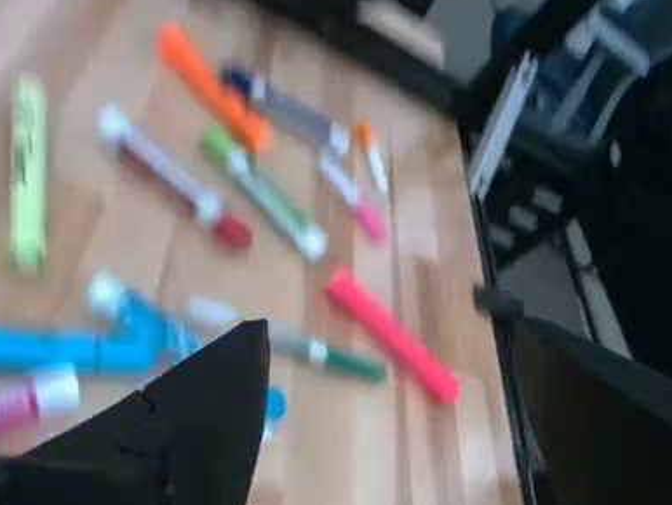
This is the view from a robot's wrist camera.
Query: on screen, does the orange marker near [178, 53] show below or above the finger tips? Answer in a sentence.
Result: In the picture, the orange marker near [178, 53] is above the finger tips.
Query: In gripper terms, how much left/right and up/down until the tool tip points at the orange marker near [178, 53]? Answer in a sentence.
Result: Go 14.1 cm to the left and 5.0 cm up.
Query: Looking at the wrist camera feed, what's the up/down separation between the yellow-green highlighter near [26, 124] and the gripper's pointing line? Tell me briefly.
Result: Just 1.4 cm up.
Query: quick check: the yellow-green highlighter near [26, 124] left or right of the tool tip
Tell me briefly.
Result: Confirmed: left.
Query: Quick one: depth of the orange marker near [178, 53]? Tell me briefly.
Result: About 43.2 cm from the camera.
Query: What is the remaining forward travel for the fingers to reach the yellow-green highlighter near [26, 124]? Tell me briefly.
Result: About 22.3 cm.
